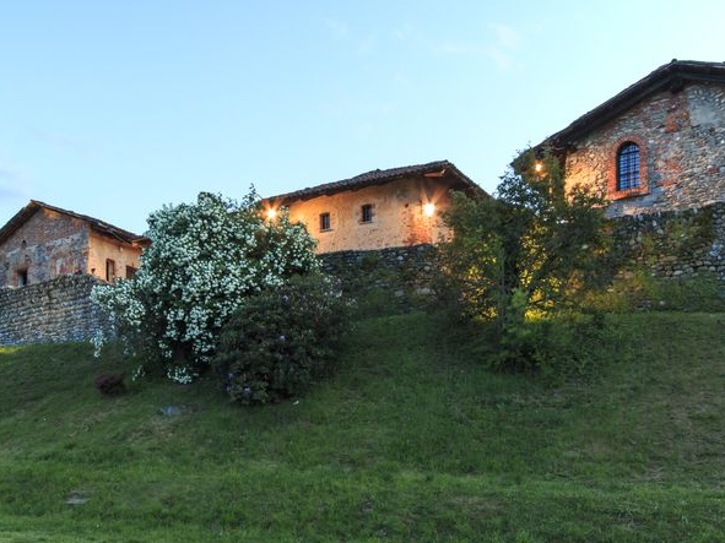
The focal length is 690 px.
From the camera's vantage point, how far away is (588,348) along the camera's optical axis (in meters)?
16.0

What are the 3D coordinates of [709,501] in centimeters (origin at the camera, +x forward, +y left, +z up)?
(1016, -481, -325)

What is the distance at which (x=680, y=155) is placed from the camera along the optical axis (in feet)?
82.3

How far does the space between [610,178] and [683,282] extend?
8.06m

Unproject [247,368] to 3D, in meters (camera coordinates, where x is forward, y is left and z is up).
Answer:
(15.94, 2.71, -2.27)

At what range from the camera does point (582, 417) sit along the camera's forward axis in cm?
1358

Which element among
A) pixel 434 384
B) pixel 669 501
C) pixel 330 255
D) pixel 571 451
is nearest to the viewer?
pixel 669 501

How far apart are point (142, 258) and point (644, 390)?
1311 centimetres

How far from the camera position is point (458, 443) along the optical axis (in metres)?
13.1

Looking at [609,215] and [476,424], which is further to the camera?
[609,215]

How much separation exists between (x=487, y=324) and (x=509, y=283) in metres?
1.10

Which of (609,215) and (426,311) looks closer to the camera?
(426,311)

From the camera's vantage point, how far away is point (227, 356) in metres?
16.1

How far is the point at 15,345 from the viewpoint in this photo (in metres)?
25.3

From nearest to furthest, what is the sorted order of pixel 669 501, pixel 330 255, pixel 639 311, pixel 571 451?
pixel 669 501 < pixel 571 451 < pixel 639 311 < pixel 330 255

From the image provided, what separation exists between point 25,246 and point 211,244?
793 inches

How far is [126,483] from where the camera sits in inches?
493

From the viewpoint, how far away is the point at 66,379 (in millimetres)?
20154

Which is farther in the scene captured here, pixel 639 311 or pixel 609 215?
pixel 609 215

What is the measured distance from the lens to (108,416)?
16.7m

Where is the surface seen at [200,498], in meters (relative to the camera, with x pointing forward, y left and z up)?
(11.49, 2.78, -3.90)

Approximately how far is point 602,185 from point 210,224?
14.8 meters

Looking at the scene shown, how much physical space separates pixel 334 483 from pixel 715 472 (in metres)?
6.00
